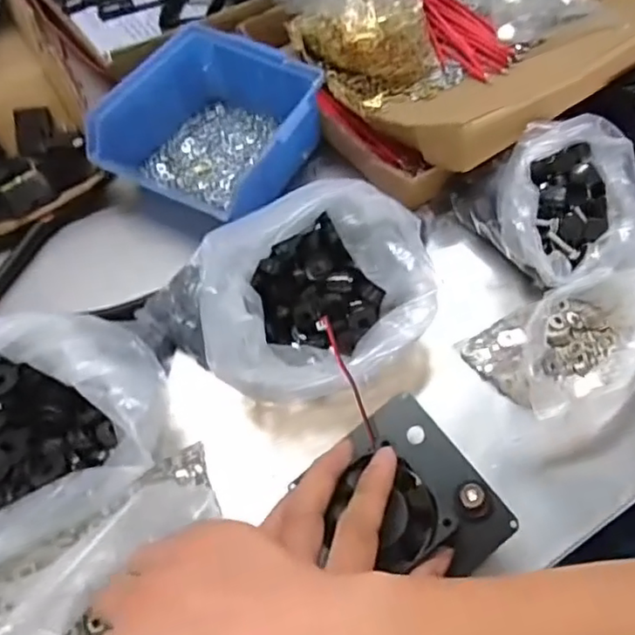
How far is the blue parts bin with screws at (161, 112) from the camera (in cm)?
44.8
